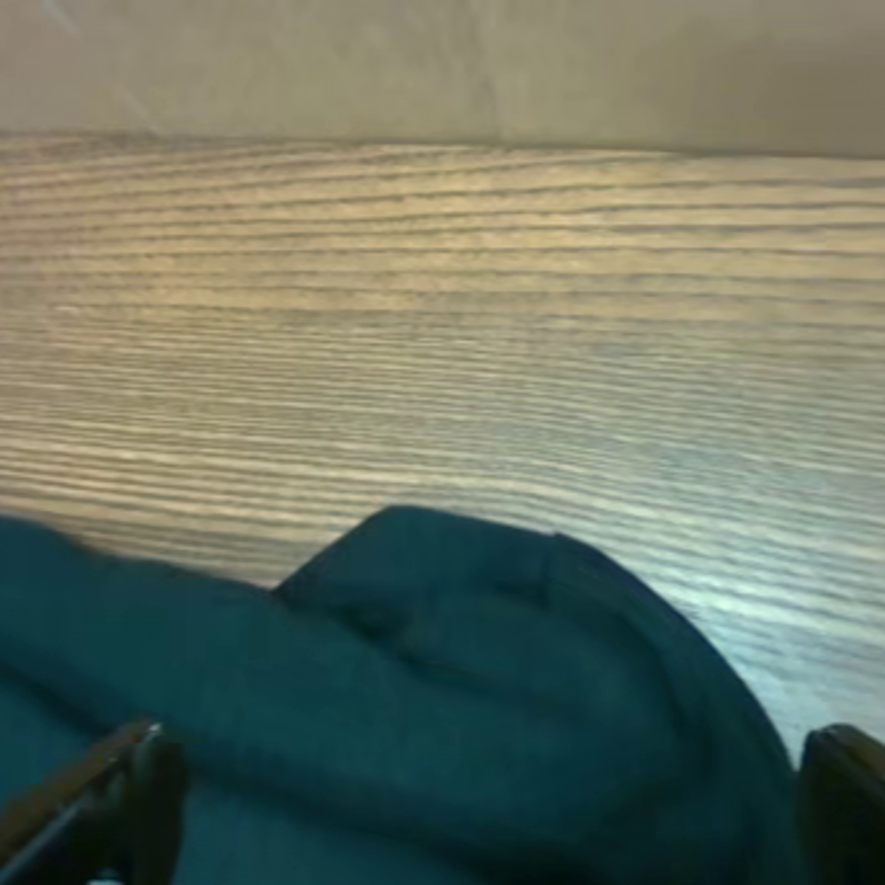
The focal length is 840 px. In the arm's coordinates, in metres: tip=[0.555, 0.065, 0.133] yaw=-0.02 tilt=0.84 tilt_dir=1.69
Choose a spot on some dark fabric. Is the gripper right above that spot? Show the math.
Dark fabric: at (486, 757)
Where the gripper would land: (561, 795)
Error right in the picture ≈ -0.019 m
Error up in the picture ≈ 0.010 m
Picture right, in the arm's axes = (cos(yaw), sin(yaw)) = (cos(-0.02), sin(-0.02)) = (1.000, -0.020)
Picture up, in the arm's axes = (-sin(yaw), cos(yaw)) = (0.020, 1.000)
Move = error right * picture right + error up * picture up = -0.019 * (1.000, -0.020) + 0.010 * (0.020, 1.000) = (-0.019, 0.010) m
New position = tip + move = (0.555, 0.065) + (-0.019, 0.010) = (0.536, 0.075) m
Distance to move = sqrt((-0.019)^2 + 0.010^2) = 0.021 m
Lined up (within 0.02 m)? 0.021 >= 0.02, so no
